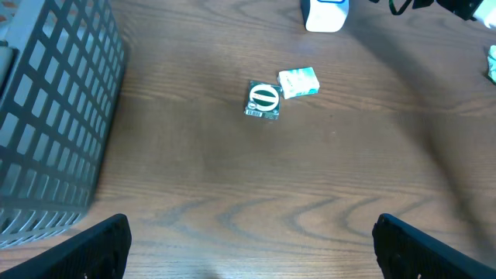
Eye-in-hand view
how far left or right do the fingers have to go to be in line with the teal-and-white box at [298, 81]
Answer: right: 0.094m
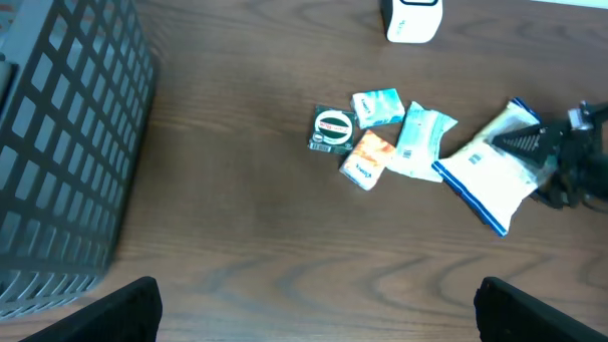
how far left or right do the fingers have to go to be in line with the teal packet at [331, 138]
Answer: right: 0.023m
